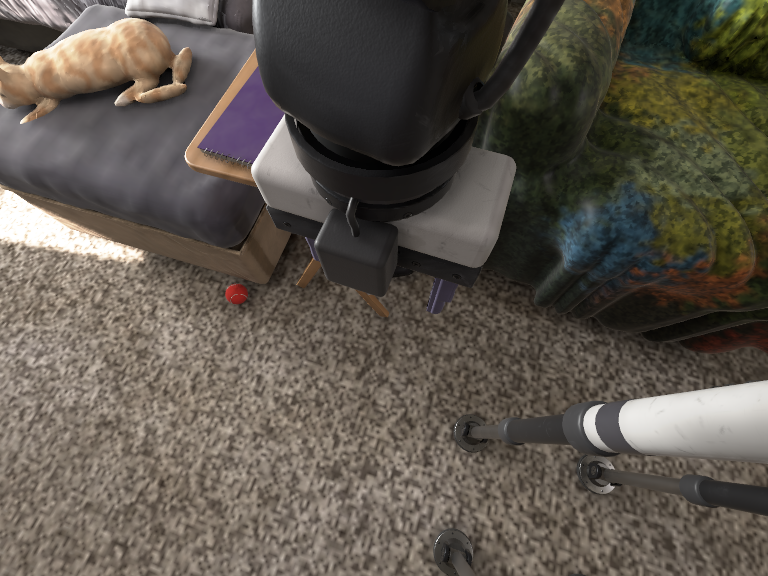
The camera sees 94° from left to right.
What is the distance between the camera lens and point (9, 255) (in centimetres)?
125.1

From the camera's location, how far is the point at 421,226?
0.147 metres

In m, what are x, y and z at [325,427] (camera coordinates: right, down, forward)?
(-0.166, 0.395, 1.014)

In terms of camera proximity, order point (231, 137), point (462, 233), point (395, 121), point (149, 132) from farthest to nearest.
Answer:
1. point (149, 132)
2. point (231, 137)
3. point (462, 233)
4. point (395, 121)

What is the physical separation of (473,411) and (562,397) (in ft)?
0.865

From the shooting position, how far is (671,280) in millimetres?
755

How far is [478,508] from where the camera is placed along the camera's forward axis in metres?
0.931

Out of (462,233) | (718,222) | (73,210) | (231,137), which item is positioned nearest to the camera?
(462,233)

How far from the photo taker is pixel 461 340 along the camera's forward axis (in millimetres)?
1109

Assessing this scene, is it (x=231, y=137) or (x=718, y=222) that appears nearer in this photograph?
(x=231, y=137)

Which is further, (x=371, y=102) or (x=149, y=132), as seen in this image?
(x=149, y=132)

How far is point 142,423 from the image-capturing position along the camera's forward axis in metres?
1.025

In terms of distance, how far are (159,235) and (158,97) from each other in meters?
0.359

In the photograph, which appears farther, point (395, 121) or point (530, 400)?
point (530, 400)

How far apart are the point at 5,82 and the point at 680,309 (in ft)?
5.582

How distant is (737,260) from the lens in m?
0.664

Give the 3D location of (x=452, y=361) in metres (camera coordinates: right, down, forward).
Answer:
(0.207, 0.222, 1.084)

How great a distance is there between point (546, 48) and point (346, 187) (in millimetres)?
717

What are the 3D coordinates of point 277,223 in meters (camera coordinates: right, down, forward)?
(-0.057, -0.034, 0.192)

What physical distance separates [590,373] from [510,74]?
117.0cm

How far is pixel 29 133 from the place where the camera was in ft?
2.955

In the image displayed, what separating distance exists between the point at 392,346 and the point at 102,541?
89.8cm

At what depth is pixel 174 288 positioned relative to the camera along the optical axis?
1.192m
